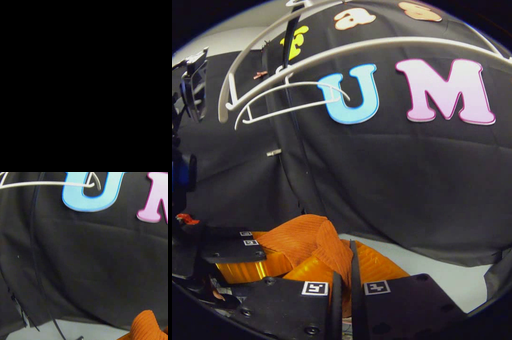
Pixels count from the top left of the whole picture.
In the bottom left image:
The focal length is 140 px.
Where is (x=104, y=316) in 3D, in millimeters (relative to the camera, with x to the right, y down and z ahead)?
(113, 465, 821)

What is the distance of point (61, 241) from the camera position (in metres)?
0.661

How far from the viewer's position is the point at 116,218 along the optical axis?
0.525m

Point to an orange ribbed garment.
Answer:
(151, 337)

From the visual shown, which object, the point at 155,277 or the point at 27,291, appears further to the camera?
the point at 27,291

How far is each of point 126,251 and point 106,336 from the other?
2.459 feet

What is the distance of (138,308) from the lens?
0.655m

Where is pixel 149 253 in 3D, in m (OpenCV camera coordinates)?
(0.275, -0.017, 0.519)

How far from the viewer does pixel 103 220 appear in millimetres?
549

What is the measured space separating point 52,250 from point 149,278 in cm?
51.8

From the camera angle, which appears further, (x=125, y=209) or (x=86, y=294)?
(x=86, y=294)

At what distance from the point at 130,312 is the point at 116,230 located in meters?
0.550

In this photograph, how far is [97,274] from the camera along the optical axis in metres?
0.680

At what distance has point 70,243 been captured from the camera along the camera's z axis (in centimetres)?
65.1

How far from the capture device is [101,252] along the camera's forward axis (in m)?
0.620

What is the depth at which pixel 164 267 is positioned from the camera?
506 mm

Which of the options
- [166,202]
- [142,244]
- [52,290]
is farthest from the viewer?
[52,290]

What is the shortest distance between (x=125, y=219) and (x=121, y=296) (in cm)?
46.1
